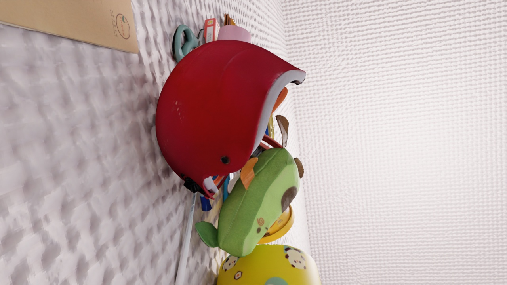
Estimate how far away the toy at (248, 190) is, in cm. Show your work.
Opposite edges: (287, 122), (201, 239)
Real size ~ 24.1 cm
Apparent size = sqrt((287 - 201)**2 + (239 - 122)**2) = 145 px
Focal length ~ 360 px
Depth = focal length * real size / apparent size = 360 * 24.1 / 145 = 59.8 cm
